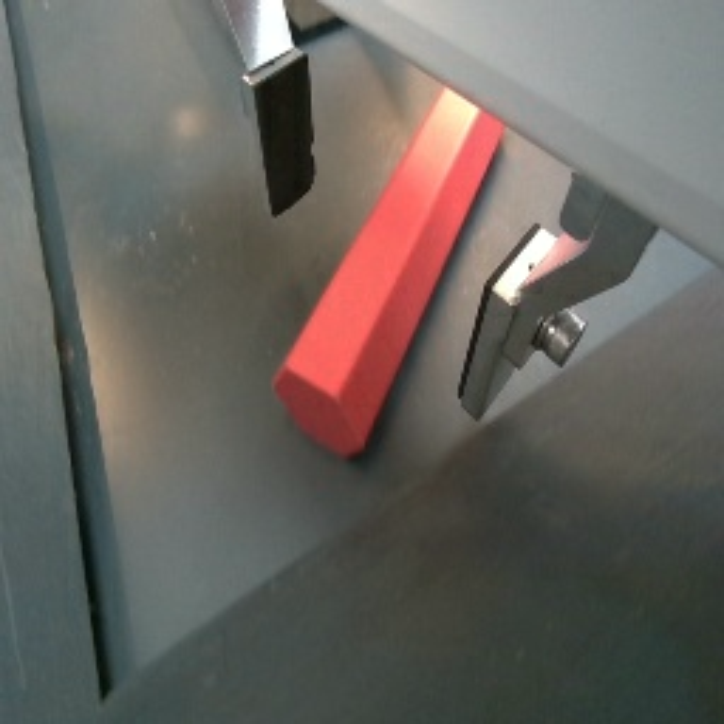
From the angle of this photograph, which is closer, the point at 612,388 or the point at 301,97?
the point at 612,388

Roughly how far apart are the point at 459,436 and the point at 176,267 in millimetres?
126

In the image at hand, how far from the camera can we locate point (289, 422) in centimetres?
15.2

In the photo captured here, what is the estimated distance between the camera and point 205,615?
127 millimetres

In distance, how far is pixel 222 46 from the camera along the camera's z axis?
25.9 centimetres

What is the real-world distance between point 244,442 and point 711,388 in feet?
0.426

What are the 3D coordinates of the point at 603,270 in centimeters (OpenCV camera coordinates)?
(5.1, -1.4, 8.9)

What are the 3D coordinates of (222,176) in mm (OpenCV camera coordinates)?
(-62, -66, 208)

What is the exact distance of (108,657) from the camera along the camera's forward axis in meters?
0.123

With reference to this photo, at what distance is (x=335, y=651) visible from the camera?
0.086 m

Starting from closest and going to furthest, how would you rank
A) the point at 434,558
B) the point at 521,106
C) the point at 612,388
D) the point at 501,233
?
the point at 521,106 < the point at 434,558 < the point at 612,388 < the point at 501,233

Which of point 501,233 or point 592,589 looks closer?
point 592,589

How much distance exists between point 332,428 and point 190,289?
0.272ft

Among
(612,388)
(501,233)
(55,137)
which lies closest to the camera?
(612,388)

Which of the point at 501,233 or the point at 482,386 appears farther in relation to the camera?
the point at 501,233

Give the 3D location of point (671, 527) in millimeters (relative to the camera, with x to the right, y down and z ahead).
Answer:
(53, 21, 73)

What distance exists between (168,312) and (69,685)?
10.0cm

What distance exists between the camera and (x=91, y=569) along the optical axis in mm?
133

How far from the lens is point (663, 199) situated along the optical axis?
0.203 feet

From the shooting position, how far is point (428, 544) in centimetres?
10.1

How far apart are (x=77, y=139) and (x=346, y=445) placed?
197 millimetres

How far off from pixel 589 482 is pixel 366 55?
0.220 metres

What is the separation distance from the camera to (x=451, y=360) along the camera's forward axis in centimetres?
15.9
